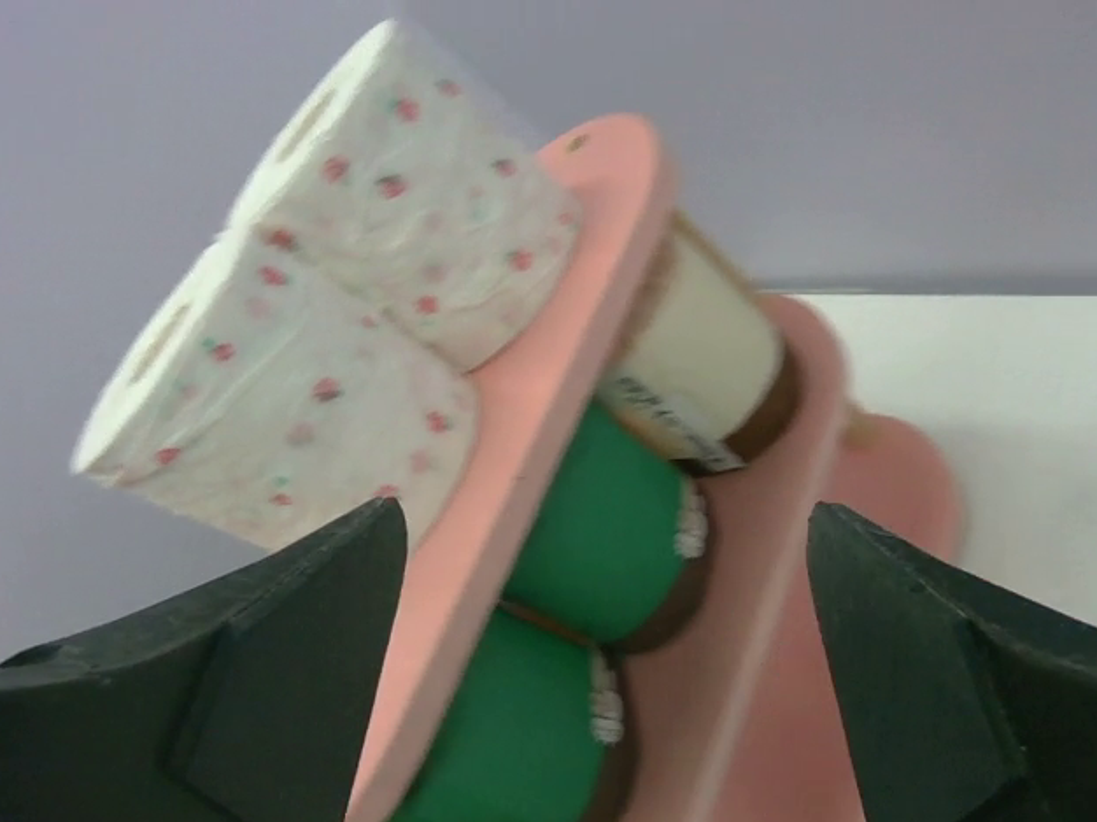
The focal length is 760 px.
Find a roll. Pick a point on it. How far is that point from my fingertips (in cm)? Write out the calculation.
Where the fingertips would meet: pixel (604, 513), depth ≈ 14.9 cm
Roll: pixel (405, 197), depth ≈ 30.0 cm
Forward = object depth - fingertip depth = 30.0 - 14.9 = 15.1 cm
Right of the fingertips ≈ -8.2 cm
Down from the fingertips ≈ -10.6 cm
Distance = √(forward² + right² + down²) = √(15.1² + (-8.2)² + (-10.6)²) = 20.2 cm
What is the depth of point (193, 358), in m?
0.250
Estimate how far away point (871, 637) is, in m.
0.113
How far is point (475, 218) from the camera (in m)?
0.324
